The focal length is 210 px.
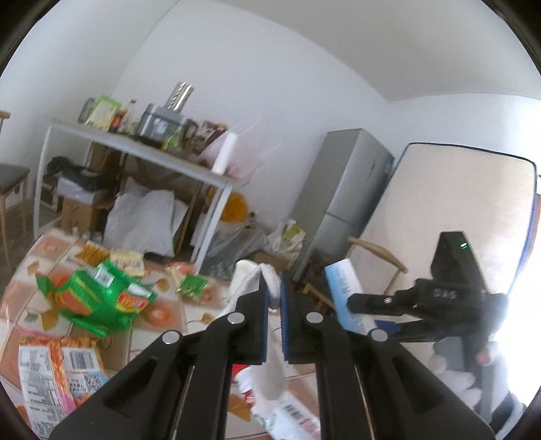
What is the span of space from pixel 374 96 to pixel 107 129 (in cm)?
286.8

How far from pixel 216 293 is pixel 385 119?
2907mm

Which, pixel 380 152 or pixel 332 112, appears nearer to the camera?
pixel 380 152

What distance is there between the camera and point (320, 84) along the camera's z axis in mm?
1904

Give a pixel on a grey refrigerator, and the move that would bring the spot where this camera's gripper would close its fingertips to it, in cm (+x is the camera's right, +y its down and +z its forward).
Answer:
[342, 200], offset (63.1, -28.7, 164.7)

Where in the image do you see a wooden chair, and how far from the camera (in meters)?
[381,251], 1.113 meters

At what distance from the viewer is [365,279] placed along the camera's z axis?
5.129ft

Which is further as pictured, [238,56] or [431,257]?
[238,56]

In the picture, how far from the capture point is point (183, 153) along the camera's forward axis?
0.75m

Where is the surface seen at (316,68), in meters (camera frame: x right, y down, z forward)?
(0.515, -1.822, 1.831)

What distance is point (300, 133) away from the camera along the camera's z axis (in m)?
2.05

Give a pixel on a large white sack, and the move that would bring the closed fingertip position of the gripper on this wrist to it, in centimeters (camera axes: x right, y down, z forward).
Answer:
(145, 217), offset (-82.3, -11.0, 106.1)

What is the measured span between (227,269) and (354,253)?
3.745 feet

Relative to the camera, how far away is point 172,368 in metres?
0.05

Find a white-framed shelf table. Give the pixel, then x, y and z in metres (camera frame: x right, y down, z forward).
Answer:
(189, 169), at (-0.339, -0.244, 0.797)

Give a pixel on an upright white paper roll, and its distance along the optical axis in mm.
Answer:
(224,154), 786 mm

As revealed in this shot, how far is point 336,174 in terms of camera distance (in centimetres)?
180.4

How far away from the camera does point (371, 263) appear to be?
1581 millimetres

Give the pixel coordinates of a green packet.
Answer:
(102, 110)

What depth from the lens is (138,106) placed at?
58.91 inches

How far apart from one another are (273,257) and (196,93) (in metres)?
1.69

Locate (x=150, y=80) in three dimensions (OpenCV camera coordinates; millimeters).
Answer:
(-1211, -1485, 1445)

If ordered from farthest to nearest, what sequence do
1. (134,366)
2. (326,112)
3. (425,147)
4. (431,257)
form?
(326,112) > (425,147) > (431,257) > (134,366)
